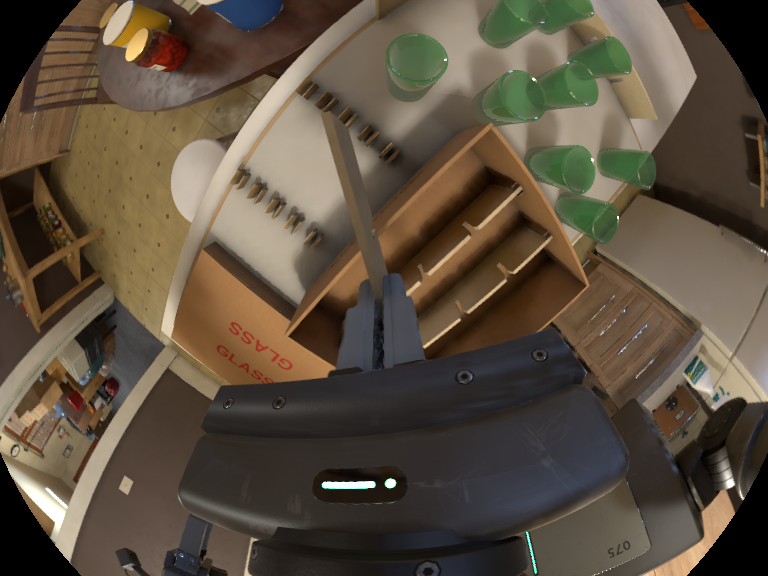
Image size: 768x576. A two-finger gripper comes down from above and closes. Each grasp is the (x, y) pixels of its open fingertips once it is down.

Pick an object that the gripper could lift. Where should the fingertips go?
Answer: [[374, 60], [450, 83]]

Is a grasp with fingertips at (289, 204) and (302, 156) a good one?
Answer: No

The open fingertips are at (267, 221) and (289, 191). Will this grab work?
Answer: Yes

